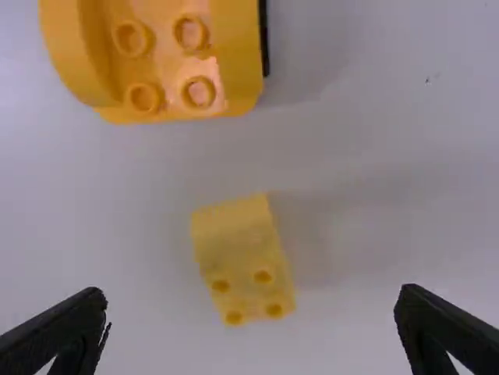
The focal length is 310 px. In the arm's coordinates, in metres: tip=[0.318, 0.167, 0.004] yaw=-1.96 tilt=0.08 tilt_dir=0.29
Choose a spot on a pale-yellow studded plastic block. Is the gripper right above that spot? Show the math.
Pale-yellow studded plastic block: at (239, 255)
Where the gripper would land: (255, 264)
Error right in the picture ≈ -0.006 m
Error up in the picture ≈ 0.003 m
Picture right, in the arm's axes = (cos(yaw), sin(yaw)) = (cos(-1.96), sin(-1.96)) = (-0.379, -0.925)
Picture up, in the arm's axes = (-sin(yaw), cos(yaw)) = (0.925, -0.379)
Move = error right × picture right + error up × picture up = -0.006 × (-0.379, -0.925) + 0.003 × (0.925, -0.379) = (0.005, 0.004) m
New position = tip + move = (0.318, 0.167) + (0.005, 0.004) = (0.323, 0.171) m
Length of the move = √(0.005² + 0.004²) = 0.006 m
Lined up (within 0.02 m)? 0.006 < 0.02, so yes
